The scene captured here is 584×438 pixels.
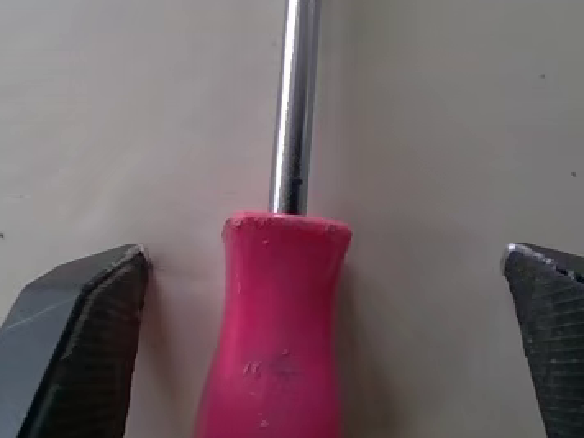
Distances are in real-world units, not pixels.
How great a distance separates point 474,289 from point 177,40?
63 mm

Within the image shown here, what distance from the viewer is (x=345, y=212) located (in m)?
0.10

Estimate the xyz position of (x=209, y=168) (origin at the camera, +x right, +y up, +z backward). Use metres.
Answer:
(-0.013, 0.008, -0.103)

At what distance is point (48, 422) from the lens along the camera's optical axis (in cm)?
6.2

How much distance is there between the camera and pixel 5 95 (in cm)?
10.3

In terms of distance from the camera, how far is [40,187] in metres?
0.10

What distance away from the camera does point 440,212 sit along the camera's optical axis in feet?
0.34

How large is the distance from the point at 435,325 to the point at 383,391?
0.043 ft

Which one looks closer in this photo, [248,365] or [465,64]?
[248,365]

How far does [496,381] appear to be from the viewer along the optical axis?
0.10 meters

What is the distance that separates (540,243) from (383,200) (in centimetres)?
2.6

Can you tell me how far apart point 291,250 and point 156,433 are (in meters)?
0.03

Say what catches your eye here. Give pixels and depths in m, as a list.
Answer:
- pink-handled screwdriver (269, 397): 0.086 m

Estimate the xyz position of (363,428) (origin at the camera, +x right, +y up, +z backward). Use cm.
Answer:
(1.1, -3.1, -9.8)

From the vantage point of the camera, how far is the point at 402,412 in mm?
98

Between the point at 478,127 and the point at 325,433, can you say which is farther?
the point at 478,127

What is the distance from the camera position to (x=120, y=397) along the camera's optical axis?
0.09 m
